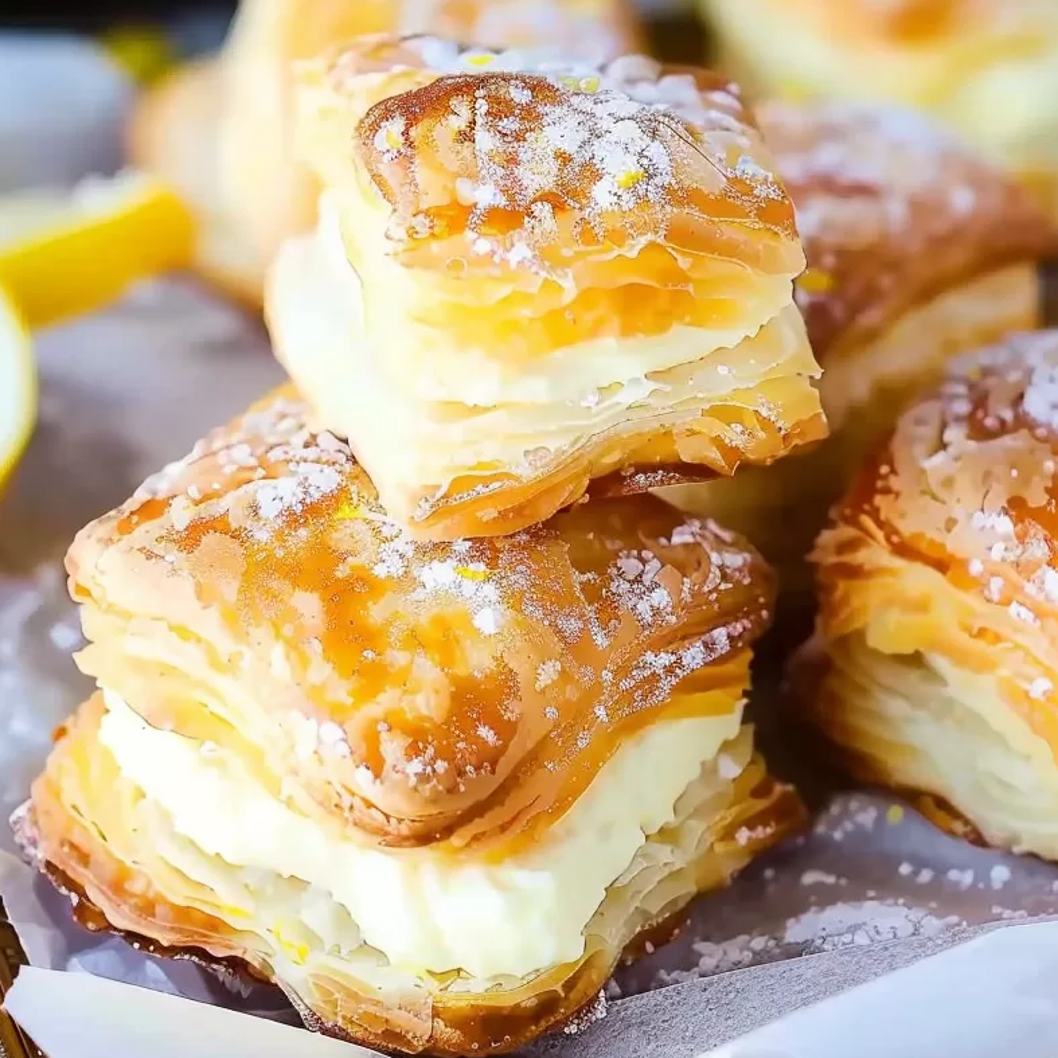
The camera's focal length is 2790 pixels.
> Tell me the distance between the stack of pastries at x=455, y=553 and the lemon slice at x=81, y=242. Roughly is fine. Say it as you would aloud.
Eleven centimetres
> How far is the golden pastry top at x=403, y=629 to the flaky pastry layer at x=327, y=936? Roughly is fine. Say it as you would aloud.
Three centimetres
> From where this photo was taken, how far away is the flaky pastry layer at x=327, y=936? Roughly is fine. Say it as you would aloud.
Twenty-five centimetres
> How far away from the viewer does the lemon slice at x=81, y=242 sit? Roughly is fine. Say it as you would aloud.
Thirty-five centimetres
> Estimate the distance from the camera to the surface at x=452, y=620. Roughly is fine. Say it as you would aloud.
Twenty-five centimetres
